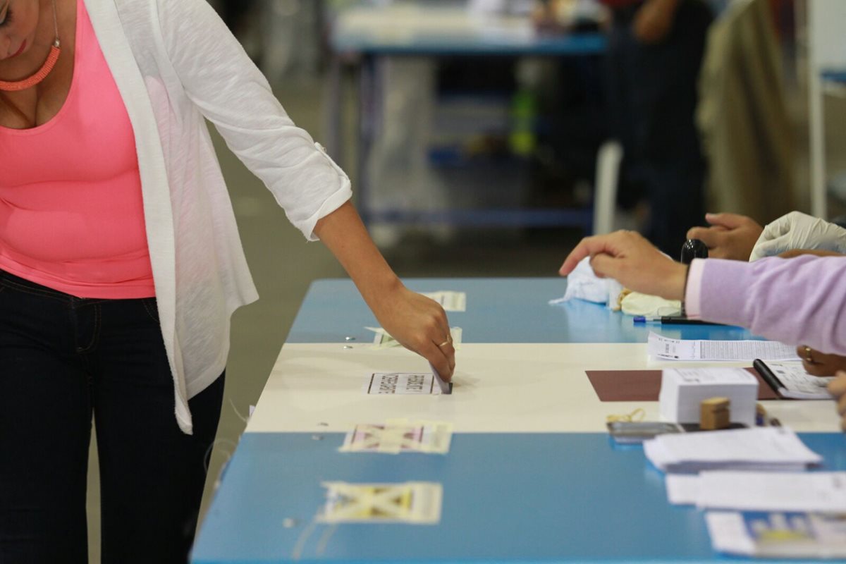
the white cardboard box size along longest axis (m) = 0.15
